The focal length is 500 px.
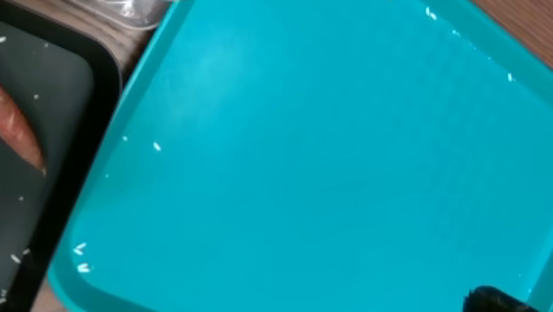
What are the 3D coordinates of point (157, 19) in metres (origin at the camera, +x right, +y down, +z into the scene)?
(-0.069, -0.079, 0.283)

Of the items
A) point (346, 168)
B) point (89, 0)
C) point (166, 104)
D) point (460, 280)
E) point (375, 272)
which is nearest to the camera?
point (89, 0)

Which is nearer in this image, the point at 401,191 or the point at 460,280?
the point at 401,191

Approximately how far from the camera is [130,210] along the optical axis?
303 mm

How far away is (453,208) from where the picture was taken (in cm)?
41.2

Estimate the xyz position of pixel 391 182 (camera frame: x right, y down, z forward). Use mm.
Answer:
(83, 19, 382)

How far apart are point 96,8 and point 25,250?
0.474 ft

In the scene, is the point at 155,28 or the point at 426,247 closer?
the point at 155,28

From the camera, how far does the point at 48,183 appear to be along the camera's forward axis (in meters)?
0.278

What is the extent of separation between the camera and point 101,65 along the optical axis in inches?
10.79

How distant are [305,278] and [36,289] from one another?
0.592ft

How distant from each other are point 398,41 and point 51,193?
0.252 metres

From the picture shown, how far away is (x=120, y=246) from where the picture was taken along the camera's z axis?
11.97 inches

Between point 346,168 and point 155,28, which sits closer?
point 155,28

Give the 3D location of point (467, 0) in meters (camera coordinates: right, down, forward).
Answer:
(0.133, -0.110, 0.363)

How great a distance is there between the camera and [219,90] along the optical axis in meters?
0.313

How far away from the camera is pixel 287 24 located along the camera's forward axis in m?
0.324

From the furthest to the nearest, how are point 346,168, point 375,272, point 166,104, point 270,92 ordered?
1. point 375,272
2. point 346,168
3. point 270,92
4. point 166,104

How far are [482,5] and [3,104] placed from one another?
0.341 m

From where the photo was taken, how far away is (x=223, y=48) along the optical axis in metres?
0.309

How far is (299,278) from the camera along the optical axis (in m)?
0.364

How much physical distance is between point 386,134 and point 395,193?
0.151 feet

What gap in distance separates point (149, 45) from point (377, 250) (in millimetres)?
227
